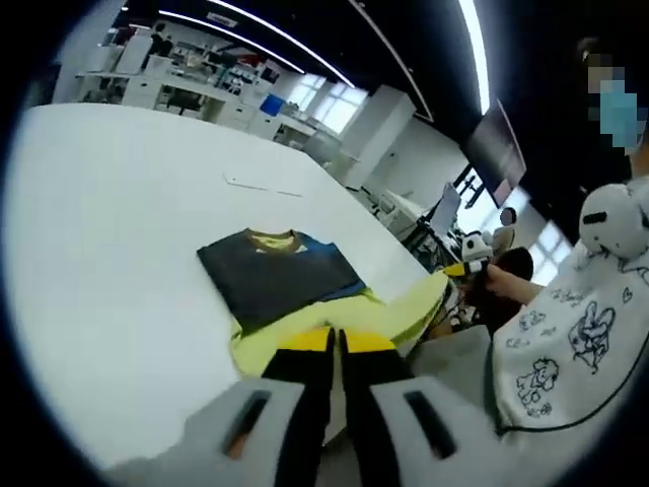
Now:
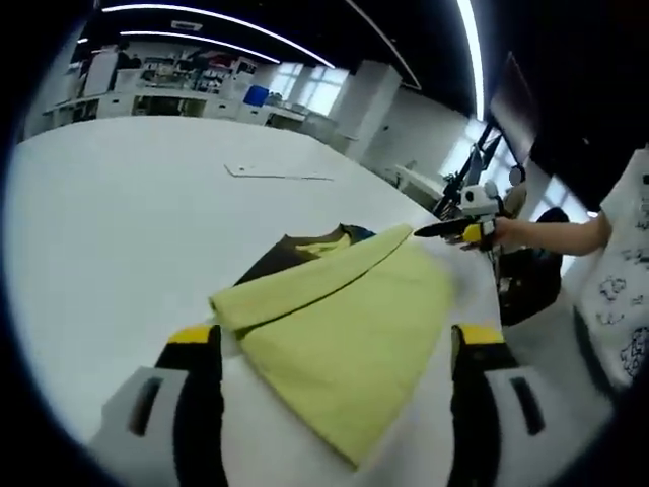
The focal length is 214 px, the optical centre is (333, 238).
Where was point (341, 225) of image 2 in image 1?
[291, 230]
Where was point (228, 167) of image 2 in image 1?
[224, 175]
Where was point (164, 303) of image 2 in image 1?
[172, 246]
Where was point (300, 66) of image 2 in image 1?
[323, 80]
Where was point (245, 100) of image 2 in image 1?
[261, 108]
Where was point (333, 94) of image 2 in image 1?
[348, 113]
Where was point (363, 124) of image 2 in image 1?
[370, 147]
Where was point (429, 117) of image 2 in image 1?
[435, 150]
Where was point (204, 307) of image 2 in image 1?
[191, 253]
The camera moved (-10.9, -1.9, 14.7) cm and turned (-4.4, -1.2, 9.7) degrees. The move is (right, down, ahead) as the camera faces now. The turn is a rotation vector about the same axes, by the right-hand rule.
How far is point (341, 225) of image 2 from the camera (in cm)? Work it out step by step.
In image 1: (291, 230)
Lens distortion: small
With the camera's turn undone = (291, 230) rotated by (4.4, 1.2, -9.7) degrees = (293, 220)
Shift in x = 293 - 341 = -48 px
Pixels from centre = 293 - 333 = -40 px
Depth = (focal length * move right - pixels from centre * move ahead) / shift = (214 * (-10.9) - (-40) * 14.7) / (-48) = (-2332.6 - (-588)) / (-48) = -1744.6 / (-48) = 36.3 cm
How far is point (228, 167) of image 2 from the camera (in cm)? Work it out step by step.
In image 1: (224, 175)
Lens distortion: too large to triangulate
Depth by eye: about 37.5 cm
